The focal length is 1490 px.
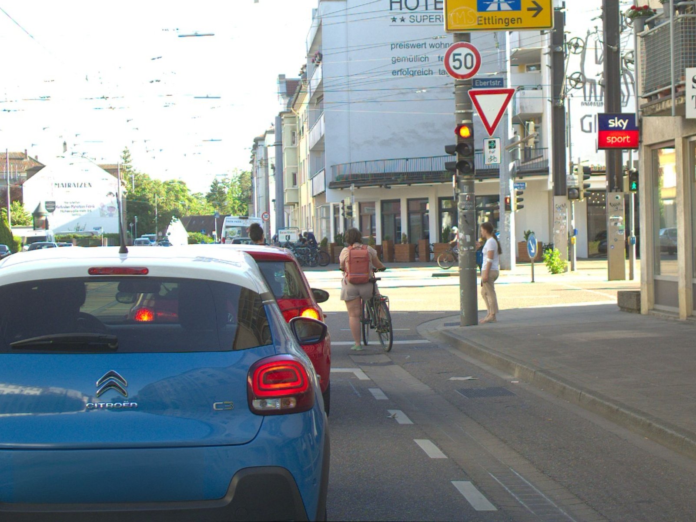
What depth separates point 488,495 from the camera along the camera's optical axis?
8960 mm

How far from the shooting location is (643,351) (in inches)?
662

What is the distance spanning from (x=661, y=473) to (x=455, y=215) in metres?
61.2

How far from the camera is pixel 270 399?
5.70 meters

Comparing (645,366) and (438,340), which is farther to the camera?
(438,340)

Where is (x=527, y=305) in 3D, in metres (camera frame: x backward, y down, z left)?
(-29.88, 0.88, -3.60)

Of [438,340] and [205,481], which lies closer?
[205,481]

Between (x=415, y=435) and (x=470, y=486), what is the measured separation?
8.04 ft

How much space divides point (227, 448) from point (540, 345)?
1305 cm

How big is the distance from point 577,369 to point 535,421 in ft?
10.4

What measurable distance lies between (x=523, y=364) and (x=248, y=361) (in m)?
10.9

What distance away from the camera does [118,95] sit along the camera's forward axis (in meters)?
40.6

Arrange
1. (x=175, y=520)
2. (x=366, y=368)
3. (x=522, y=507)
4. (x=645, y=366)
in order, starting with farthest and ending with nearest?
(x=366, y=368) → (x=645, y=366) → (x=522, y=507) → (x=175, y=520)

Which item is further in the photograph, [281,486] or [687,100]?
[687,100]

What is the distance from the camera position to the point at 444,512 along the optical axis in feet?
27.5

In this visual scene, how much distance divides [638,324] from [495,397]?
24.4 feet

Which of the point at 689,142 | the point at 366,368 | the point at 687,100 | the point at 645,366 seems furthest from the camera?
the point at 689,142

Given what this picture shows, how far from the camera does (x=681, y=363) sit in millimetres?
15492

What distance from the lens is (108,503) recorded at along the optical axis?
217 inches

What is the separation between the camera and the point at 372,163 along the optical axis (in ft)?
242

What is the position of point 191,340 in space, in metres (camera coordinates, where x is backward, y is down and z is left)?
(-5.64, 0.30, 0.59)

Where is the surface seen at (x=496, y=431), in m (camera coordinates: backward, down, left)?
(-11.94, 1.35, -1.19)

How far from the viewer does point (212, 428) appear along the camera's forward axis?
18.4 ft
